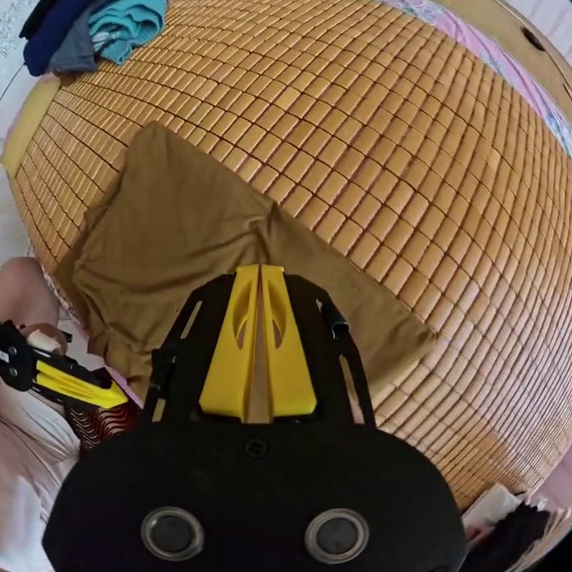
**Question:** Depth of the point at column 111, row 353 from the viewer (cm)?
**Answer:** Looks like 25.9 cm.

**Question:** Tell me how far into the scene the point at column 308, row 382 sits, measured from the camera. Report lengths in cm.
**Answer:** The point at column 308, row 382 sits about 6.7 cm away.

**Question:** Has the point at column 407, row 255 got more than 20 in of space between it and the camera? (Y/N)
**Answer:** N

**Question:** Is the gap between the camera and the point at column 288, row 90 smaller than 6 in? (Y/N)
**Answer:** N

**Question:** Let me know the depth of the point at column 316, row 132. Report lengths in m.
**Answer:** Looks like 0.234 m.

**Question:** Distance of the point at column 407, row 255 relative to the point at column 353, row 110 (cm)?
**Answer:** It comes to 18.6 cm.

